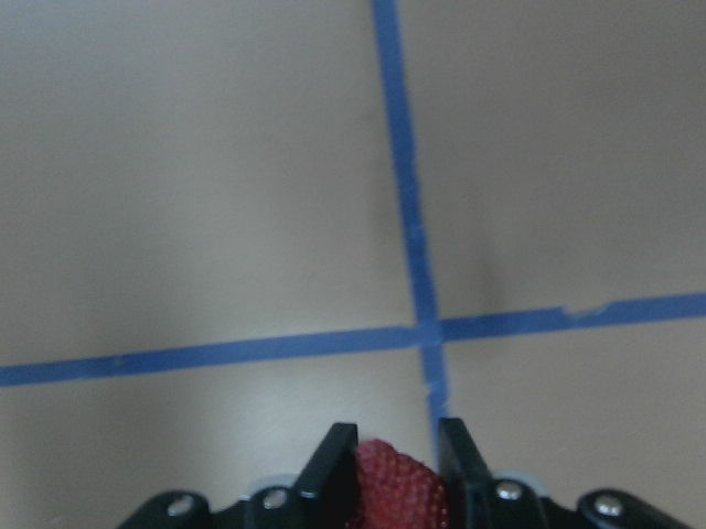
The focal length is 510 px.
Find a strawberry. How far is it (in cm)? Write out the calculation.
Pixel: (392, 490)
Opposite edges: (359, 483), (441, 483)
Size in the image = 441 - 359 = 82 px
Real size: about 2.1 cm
Depth = focal length * real size / size in the image = 510 * 2.1 / 82 = 13.1 cm
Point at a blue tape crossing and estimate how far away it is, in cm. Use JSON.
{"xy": [428, 328], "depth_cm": 20.8}
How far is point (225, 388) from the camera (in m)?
0.222
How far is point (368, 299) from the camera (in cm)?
21.0
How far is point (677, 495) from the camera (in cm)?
20.3
